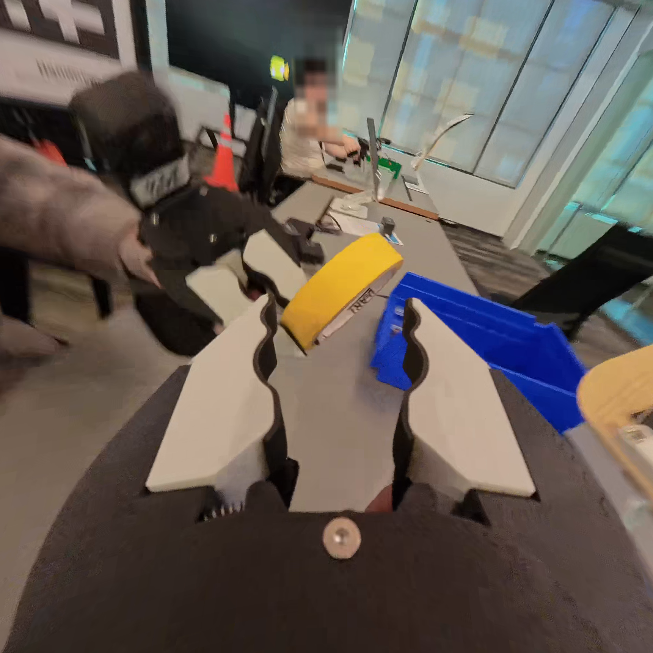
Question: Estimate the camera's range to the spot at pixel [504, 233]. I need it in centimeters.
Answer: It's roughly 480.3 centimeters from the lens.

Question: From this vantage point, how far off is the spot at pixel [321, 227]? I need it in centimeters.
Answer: It's 110.2 centimeters away.

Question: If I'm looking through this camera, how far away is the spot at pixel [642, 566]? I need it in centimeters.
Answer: It's roughly 31.8 centimeters from the lens.

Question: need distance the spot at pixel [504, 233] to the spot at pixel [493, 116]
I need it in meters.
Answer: About 1.657 meters.

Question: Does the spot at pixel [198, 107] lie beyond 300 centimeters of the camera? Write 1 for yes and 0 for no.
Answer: 1

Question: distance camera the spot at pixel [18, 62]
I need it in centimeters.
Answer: Somewhere near 46.0 centimeters.

